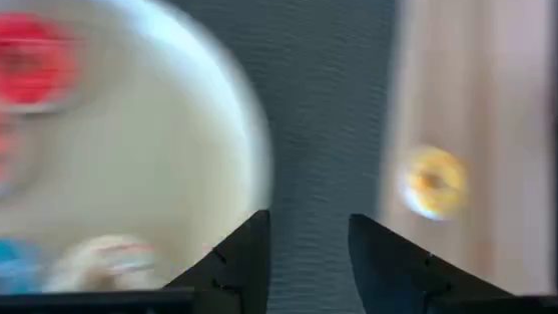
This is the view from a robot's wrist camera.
(1) Which side of the red mini donut at (x=23, y=60), right or left in the camera view, faces away from the white-sprinkled donut at (x=107, y=263)?
(a) right
(b) left
Solution: b
(2) With pixel x increasing to the right, is the image centre's x minus the red mini donut at (x=23, y=60)'s x-coordinate positive or negative?
(a) negative
(b) positive
Solution: b
(3) If a level laser beam moves upward across the image from its bottom, which of the red mini donut at (x=23, y=60) or the white-sprinkled donut at (x=107, y=263) does it cross first?
(a) the red mini donut
(b) the white-sprinkled donut
Solution: b
